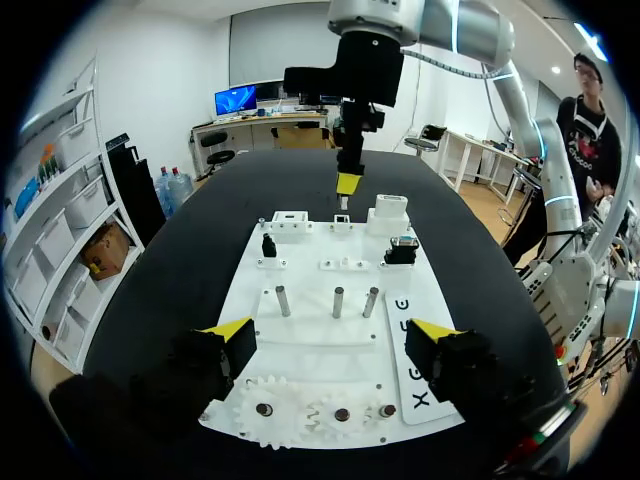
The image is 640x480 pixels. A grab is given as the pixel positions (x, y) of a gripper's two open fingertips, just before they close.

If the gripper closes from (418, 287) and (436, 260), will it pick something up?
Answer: No

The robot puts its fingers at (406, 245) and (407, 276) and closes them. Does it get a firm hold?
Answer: Yes

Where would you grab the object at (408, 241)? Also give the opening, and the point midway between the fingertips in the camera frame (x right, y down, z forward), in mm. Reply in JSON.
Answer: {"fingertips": [[379, 250], [419, 269]], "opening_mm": 55, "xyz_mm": [85, 19, 249]}

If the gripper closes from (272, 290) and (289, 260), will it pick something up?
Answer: No

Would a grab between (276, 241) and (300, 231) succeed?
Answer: No

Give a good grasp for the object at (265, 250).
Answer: [[253, 256], [288, 255]]

